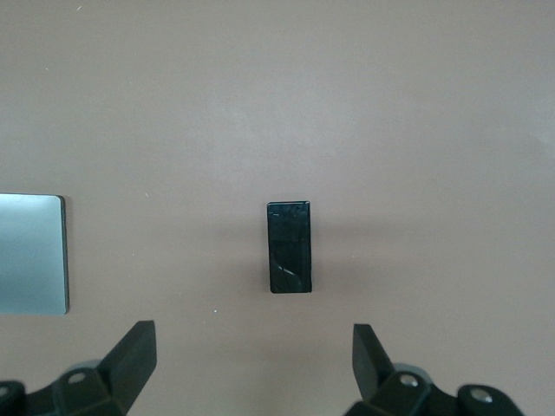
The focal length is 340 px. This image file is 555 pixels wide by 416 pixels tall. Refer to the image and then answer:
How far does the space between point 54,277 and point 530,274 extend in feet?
2.719

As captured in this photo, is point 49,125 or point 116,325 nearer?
point 49,125

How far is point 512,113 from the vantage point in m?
0.545

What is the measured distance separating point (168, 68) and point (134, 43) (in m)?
0.067

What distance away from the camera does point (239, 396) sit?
608 millimetres

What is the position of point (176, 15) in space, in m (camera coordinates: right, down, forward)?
(-0.167, -0.313, 0.536)

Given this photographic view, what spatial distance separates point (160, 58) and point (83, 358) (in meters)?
0.546

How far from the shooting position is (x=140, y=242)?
578mm

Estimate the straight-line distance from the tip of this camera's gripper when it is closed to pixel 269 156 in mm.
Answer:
423

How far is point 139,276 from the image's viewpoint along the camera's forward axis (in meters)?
0.585

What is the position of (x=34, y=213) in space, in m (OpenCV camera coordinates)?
(-0.421, 0.007, 0.569)

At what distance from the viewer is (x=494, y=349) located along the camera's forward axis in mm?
590

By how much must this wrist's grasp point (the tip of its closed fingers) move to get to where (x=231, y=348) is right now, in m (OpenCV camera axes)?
(-0.075, 0.190, 0.435)

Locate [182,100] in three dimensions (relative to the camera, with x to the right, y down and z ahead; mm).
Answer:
(-160, -179, 551)

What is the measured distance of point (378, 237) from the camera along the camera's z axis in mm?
572

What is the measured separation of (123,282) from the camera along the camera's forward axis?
58.6cm

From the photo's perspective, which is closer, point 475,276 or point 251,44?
point 251,44

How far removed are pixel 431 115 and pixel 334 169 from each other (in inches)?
7.12

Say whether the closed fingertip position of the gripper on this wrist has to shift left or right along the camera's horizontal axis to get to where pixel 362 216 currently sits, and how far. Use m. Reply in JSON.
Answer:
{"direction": "right", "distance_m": 0.151}

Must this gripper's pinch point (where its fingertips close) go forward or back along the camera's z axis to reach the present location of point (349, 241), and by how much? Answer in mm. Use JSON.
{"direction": "forward", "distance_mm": 410}

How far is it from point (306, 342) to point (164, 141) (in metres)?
0.426

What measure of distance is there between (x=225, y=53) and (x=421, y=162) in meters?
0.367

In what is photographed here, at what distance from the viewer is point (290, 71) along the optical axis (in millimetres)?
543

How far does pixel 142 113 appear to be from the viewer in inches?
21.82
